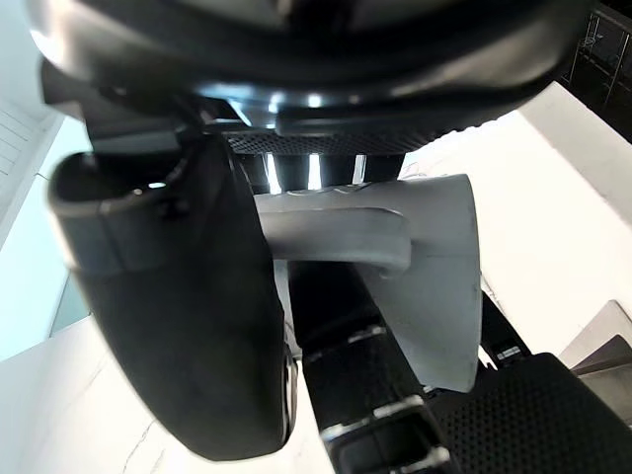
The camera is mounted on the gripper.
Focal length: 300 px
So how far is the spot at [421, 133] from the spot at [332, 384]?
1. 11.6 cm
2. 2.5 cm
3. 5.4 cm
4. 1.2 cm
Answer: 3
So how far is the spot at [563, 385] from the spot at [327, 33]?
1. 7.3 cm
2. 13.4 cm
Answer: 2
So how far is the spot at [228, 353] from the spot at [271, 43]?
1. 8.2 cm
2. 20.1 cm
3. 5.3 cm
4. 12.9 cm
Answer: 3
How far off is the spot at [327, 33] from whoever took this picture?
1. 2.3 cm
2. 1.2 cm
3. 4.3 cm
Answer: 3
